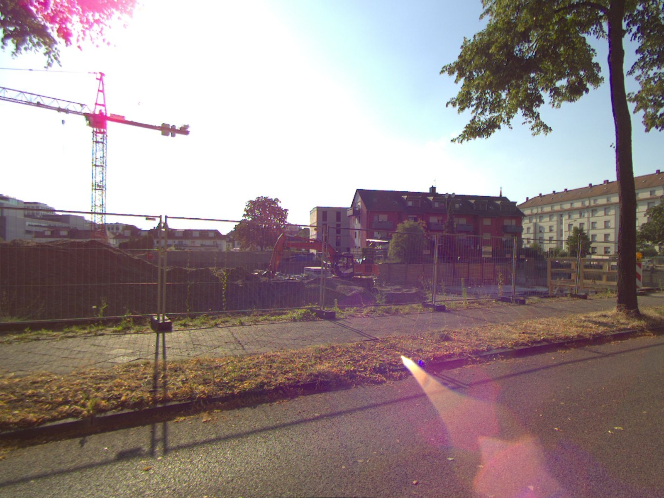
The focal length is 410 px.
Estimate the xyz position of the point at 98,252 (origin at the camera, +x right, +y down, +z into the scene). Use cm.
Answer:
(-902, 13, 1578)

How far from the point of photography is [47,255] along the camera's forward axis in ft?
47.3

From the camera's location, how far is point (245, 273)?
70.7 ft

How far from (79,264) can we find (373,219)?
61.5m

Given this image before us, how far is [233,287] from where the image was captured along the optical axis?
18437mm

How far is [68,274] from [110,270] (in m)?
1.48

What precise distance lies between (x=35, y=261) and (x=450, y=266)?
53.5 metres

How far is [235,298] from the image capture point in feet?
58.2

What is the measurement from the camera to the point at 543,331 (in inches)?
299

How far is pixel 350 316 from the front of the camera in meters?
8.86

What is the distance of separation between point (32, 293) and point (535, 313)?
48.3ft

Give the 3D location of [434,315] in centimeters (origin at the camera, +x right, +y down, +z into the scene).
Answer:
(231, 145, 922)

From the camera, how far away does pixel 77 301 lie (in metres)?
13.5

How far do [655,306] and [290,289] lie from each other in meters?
16.7

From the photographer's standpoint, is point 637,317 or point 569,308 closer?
point 637,317

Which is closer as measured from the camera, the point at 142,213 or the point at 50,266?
the point at 142,213

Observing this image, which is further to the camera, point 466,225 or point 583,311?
point 466,225

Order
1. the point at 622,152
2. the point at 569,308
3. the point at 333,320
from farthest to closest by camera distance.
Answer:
the point at 569,308 > the point at 622,152 > the point at 333,320

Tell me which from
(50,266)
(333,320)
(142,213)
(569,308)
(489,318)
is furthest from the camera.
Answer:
(50,266)

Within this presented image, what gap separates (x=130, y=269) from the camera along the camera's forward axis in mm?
16125

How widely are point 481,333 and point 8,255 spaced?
15129 millimetres

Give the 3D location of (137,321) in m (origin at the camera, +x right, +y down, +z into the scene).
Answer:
(-3.64, 1.30, 7.62)

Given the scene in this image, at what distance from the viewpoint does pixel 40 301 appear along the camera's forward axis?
12.9 m
